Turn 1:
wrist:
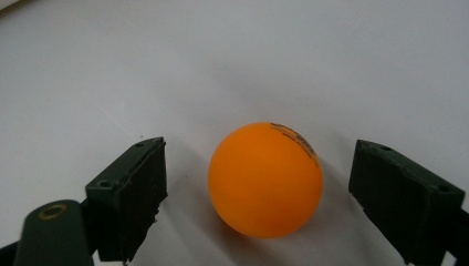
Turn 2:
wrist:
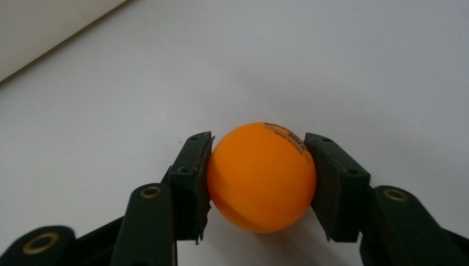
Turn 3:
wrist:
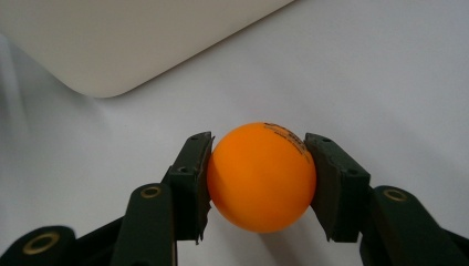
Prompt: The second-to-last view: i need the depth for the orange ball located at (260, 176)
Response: 6.7 centimetres

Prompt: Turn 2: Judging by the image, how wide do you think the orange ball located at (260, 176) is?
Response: 3.3 centimetres

